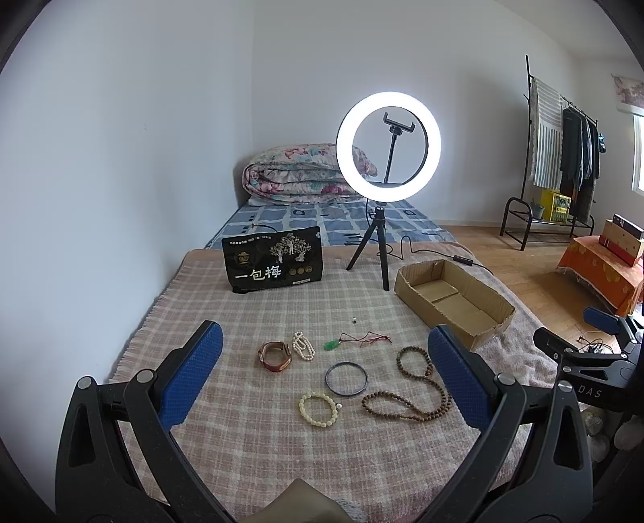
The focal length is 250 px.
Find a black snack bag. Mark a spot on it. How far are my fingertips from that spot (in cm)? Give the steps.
Where the fingertips would meet: pixel (322, 318), depth ≈ 13.1 cm
Black snack bag: pixel (273, 266), depth ≈ 58.6 cm
Ahead = object depth - fingertip depth = 58.6 - 13.1 = 45.5 cm
Right of the fingertips ≈ -11.8 cm
Down from the fingertips ≈ -0.6 cm
Straight-line distance = sqrt(ahead^2 + right^2 + down^2) = sqrt(45.5^2 + (-11.8)^2 + (-0.6)^2) = 47.0 cm
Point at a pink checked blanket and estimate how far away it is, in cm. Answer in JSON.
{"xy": [242, 443], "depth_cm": 25.7}
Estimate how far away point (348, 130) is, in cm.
44.9
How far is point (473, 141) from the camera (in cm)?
166.6
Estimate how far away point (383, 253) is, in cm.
60.6
